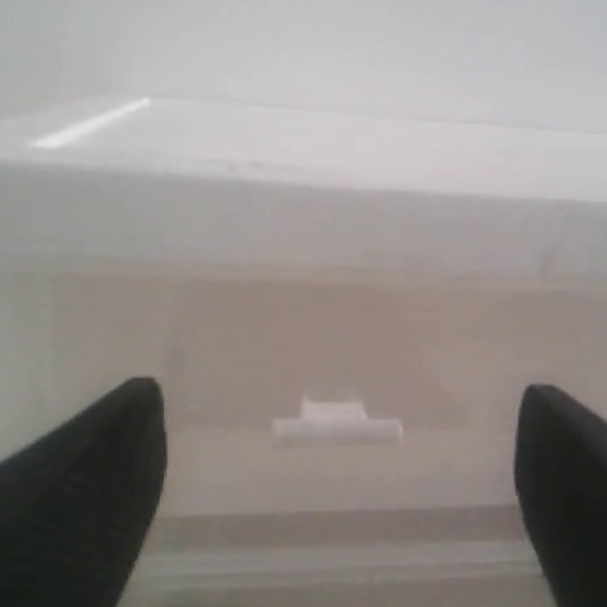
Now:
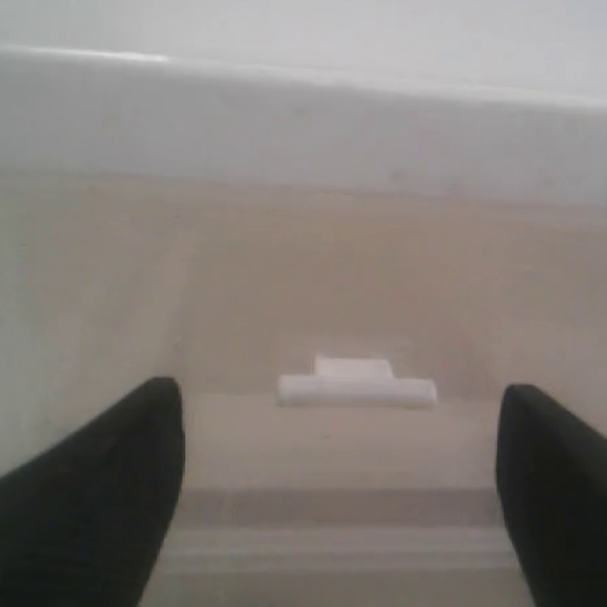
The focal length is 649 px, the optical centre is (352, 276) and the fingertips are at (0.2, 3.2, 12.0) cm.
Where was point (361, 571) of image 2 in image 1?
[342, 585]
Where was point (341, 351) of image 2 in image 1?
[323, 397]
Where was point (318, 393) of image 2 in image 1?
[305, 433]
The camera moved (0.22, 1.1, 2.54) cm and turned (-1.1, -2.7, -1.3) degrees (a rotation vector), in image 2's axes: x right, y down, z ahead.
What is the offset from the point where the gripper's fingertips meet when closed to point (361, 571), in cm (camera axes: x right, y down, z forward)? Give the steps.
Match in image 1: (342, 585)
Lens distortion: small
Without the rotation = (342, 585) rotated by (1.1, 2.7, 1.3) degrees = (366, 570)
Shift in x = 366 − 361 = 5 px, too small to triangulate
Estimated depth ≈ 14.6 cm
Right of the camera = (x − centre x) × depth ÷ focal length = (361 − 352) × 14.6 ÷ 649 = 0.2 cm
Down from the camera = (y − centre y) × depth ÷ focal length = (571 − 276) × 14.6 ÷ 649 = 6.6 cm
From the fingertips = (right, down, depth) − fingertips = (0.2, 6.6, 14.6) − (0.2, 3.2, 12.0) = (0.0, 3.4, 2.6) cm
Between the fingers? no
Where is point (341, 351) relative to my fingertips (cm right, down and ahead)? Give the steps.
Match in image 1: (323, 397)
Lens distortion: small
Without the rotation = (323, 397) rotated by (1.1, 2.7, 1.3) degrees = (351, 384)
Shift in y = 384 − 351 = 33 px
Pixels from centre = 384 − 276 = 108 px
Depth = (focal length × move down − pixels from centre × move ahead) ÷ shift = (649 × 1.1 − 108 × 2.54) ÷ 33 = (713.9 − 274.32) ÷ 33 = 439.58 ÷ 33 = 13.3 cm
Right of the camera = (x − centre x) × depth ÷ focal length = (341 − 352) × 13.3 ÷ 649 = -0.2 cm
Down from the camera = (y − centre y) × depth ÷ focal length = (351 − 276) × 13.3 ÷ 649 = 1.5 cm
From the fingertips = (right, down, depth) − fingertips = (-0.2, 1.5, 13.3) − (0.2, 3.2, 12.0) = (-0.4, -1.7, 1.3) cm
Between the fingers? no
